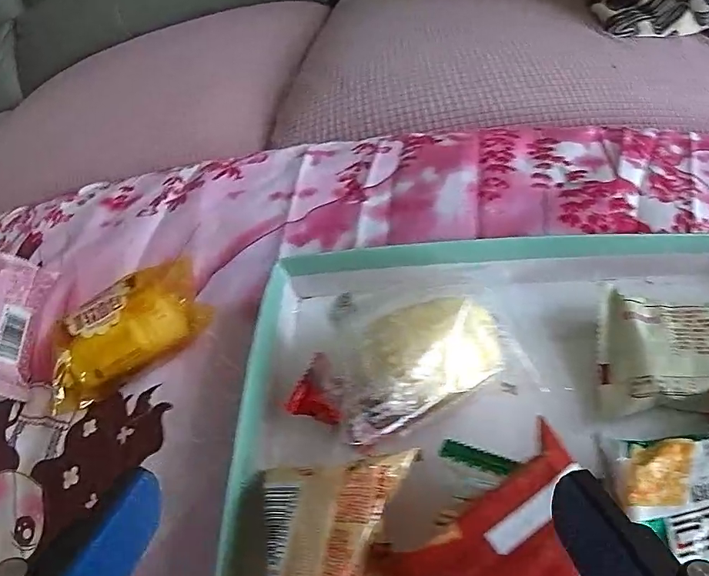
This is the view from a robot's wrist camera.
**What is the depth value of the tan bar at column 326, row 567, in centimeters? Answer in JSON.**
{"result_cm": 12.6}

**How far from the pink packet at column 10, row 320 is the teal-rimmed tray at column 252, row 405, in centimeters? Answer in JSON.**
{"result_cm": 19.9}

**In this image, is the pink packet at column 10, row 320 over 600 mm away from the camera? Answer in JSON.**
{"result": false}

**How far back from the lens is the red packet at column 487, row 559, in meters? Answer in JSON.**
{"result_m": 0.115}

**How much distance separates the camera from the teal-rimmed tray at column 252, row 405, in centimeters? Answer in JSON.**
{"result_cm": 19.1}

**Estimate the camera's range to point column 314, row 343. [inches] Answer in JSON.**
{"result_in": 9.1}

